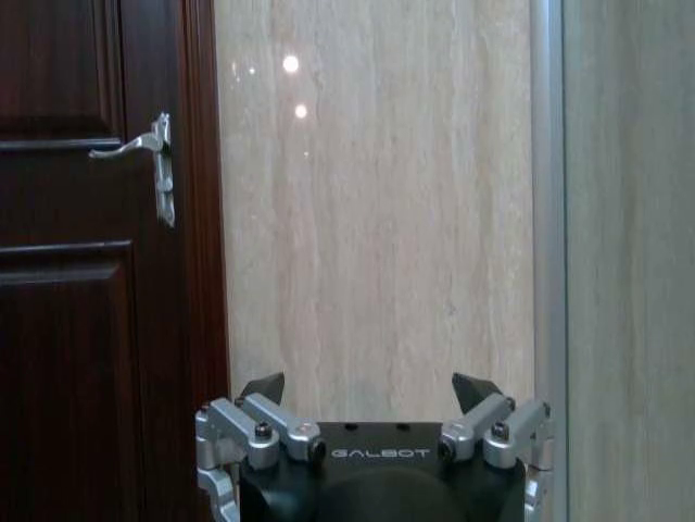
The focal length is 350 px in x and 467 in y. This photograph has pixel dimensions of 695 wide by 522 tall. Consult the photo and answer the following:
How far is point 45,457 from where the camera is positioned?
0.621m

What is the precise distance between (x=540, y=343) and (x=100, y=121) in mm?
814

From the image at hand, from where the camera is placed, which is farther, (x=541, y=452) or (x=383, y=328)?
(x=383, y=328)

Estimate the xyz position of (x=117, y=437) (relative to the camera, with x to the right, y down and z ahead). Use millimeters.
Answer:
(-429, 233, 632)

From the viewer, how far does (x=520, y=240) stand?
0.593 metres

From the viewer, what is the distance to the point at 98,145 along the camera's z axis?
61.6 centimetres

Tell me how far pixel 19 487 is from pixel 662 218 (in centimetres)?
119.3

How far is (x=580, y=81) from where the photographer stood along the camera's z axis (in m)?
0.571

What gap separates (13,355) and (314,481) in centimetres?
76.8

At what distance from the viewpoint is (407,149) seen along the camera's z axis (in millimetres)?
570

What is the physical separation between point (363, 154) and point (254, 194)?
0.178m

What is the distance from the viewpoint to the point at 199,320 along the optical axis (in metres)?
0.526

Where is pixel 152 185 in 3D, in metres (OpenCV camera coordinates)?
(-0.360, -0.111, 0.625)

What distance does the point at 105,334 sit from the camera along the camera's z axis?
2.051 ft

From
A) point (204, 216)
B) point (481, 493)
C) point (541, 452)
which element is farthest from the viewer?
point (204, 216)

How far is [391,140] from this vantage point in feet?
1.862

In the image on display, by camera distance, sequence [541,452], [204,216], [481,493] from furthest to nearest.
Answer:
1. [204,216]
2. [541,452]
3. [481,493]

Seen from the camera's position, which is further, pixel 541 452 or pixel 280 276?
pixel 280 276

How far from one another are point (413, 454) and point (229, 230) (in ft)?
1.573

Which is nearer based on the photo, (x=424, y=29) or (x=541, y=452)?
(x=541, y=452)

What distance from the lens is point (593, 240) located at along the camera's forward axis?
0.598m

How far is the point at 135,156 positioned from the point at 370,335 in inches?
18.79

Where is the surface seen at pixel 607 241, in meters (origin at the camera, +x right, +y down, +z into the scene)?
(0.442, -0.033, 0.603)
